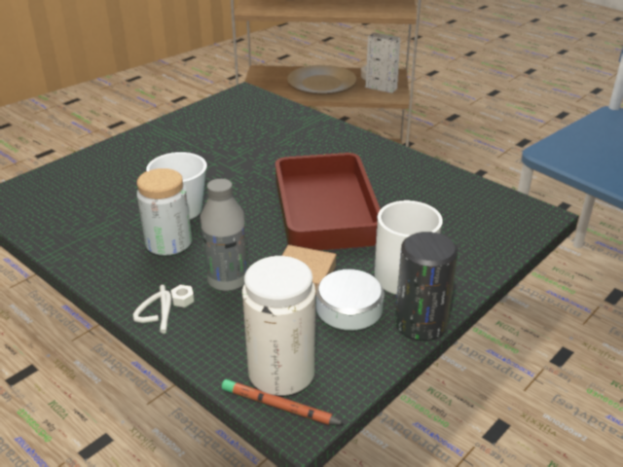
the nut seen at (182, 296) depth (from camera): 93 cm
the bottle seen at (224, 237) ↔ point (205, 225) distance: 3 cm
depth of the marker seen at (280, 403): 79 cm
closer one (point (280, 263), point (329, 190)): Point (280, 263)
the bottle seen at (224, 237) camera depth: 91 cm
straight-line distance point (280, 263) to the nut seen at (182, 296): 21 cm
